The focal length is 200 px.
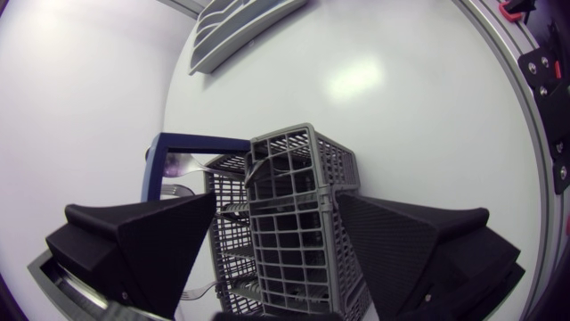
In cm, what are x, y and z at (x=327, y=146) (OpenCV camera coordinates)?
(4.6, 0.1, 17.8)

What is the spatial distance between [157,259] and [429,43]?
0.331m

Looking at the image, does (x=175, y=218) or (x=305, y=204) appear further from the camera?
(x=305, y=204)

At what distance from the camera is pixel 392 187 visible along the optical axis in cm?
20.4

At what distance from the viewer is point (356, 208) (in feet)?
0.278

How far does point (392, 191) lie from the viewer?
0.668 feet

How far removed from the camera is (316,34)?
308 mm

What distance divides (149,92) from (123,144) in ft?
0.824

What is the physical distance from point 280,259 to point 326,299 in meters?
0.049

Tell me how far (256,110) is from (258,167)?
0.222 meters

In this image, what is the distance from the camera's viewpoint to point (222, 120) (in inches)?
16.91

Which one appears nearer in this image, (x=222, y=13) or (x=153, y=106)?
(x=222, y=13)

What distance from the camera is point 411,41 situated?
204mm

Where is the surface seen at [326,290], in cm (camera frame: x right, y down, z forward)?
(3.8, 11.1, 12.3)

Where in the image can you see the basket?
(303, 223)

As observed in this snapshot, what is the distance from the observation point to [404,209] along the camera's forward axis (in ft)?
0.183

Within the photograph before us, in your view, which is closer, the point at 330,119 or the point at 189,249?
the point at 189,249

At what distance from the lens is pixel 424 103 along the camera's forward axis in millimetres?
191
